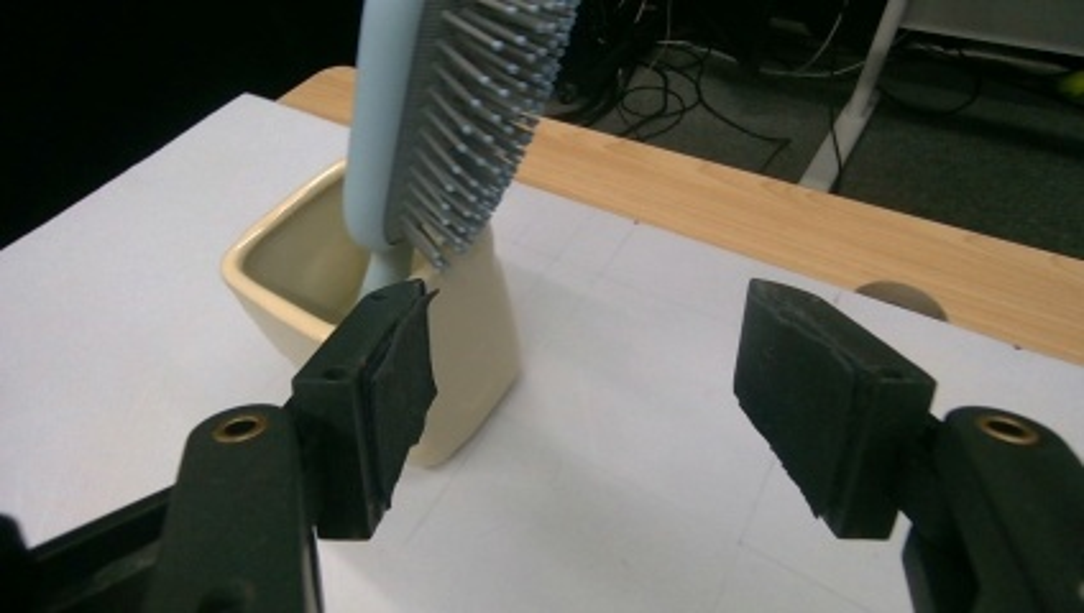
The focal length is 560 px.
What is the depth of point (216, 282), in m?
0.352
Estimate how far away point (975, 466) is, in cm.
6.0
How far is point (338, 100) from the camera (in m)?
0.516
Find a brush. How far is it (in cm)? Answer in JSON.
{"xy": [456, 57], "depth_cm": 12.9}
